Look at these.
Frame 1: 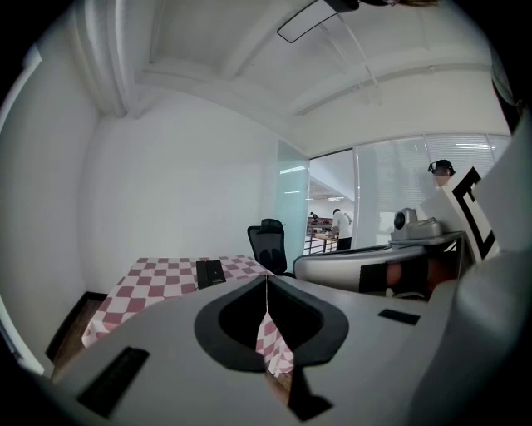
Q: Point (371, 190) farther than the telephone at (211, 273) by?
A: Depth-wise, point (371, 190) exceeds the telephone at (211, 273) by 1.02 metres.
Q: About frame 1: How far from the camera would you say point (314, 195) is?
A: Point (314, 195) has a depth from the camera of 3.42 metres.
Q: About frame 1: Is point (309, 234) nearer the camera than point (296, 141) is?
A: No
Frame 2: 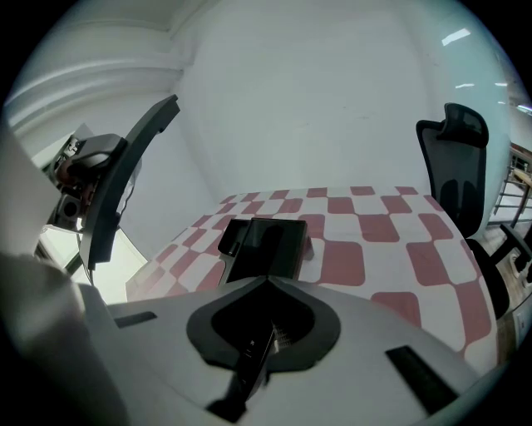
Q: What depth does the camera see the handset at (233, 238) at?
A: The z-distance from the camera to the handset at (233, 238) is 0.16 metres.
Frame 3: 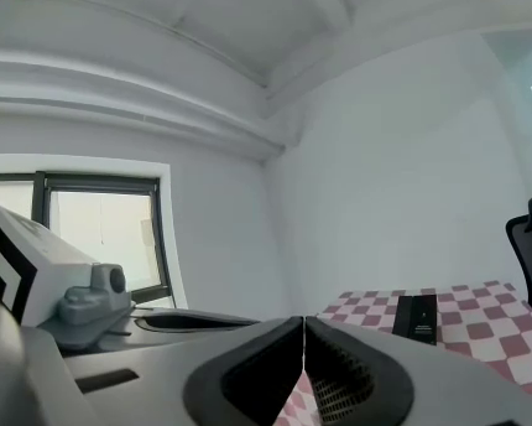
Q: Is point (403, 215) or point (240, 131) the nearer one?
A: Between point (240, 131) and point (403, 215), the nearer to the camera turns out to be point (403, 215).
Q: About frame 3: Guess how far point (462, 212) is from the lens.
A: The range from the camera to point (462, 212) is 0.83 metres.
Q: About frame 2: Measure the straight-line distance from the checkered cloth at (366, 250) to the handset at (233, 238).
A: The handset at (233, 238) lies at a distance from the checkered cloth at (366, 250) of about 0.21 metres.
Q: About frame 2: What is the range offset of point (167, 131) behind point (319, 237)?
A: The difference in camera distance, point (167, 131) minus point (319, 237), is 0.75 metres.
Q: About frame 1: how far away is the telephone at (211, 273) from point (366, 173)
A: The real-world distance between point (366, 173) and the telephone at (211, 273) is approximately 2.25 metres.
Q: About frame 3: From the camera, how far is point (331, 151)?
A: Point (331, 151) appears at a camera distance of 1.53 metres.
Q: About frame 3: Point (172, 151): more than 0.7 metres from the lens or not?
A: Yes
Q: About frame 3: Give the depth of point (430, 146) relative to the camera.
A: Seen from the camera, point (430, 146) lies at a depth of 0.97 metres.
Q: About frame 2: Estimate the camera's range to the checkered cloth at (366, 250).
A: The checkered cloth at (366, 250) lies at roughly 0.17 metres from the camera.
